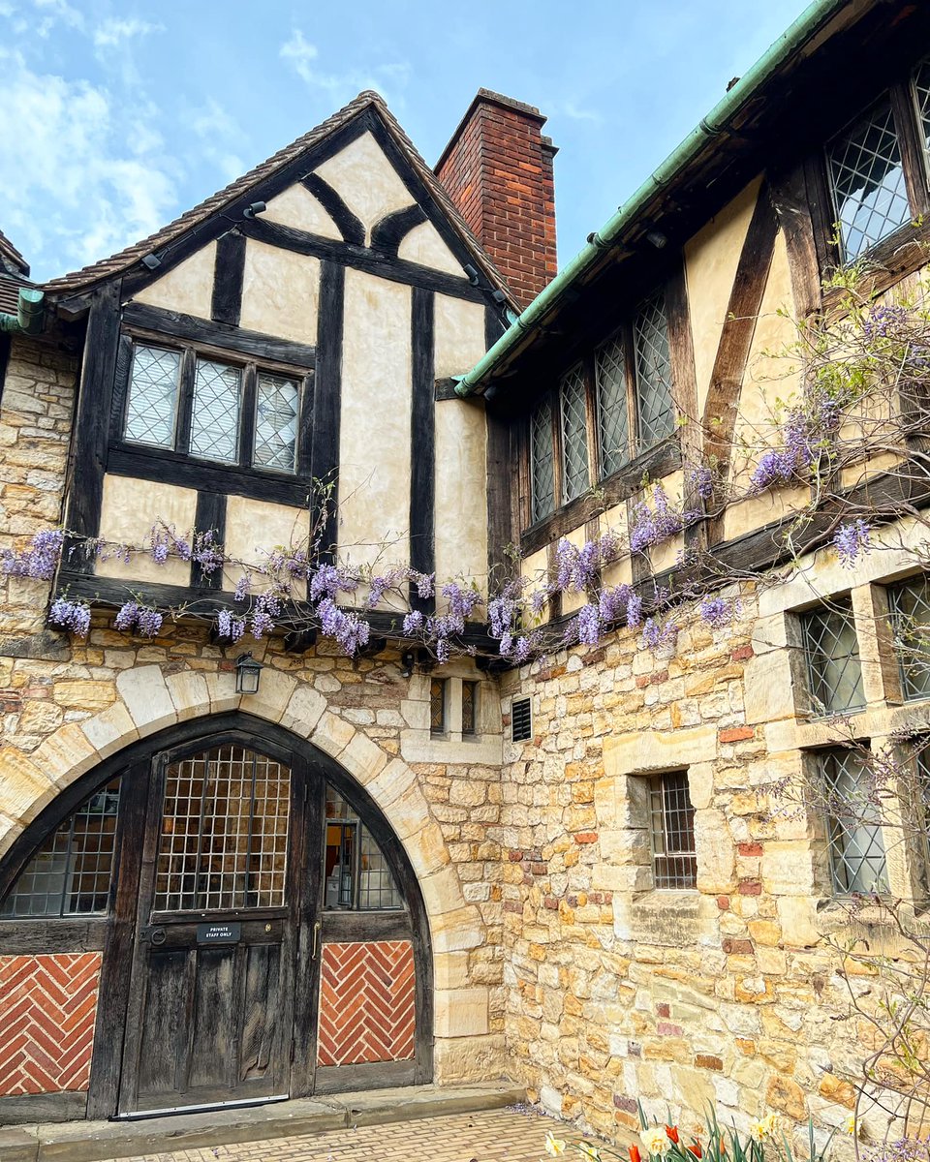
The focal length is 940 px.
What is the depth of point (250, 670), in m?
5.75
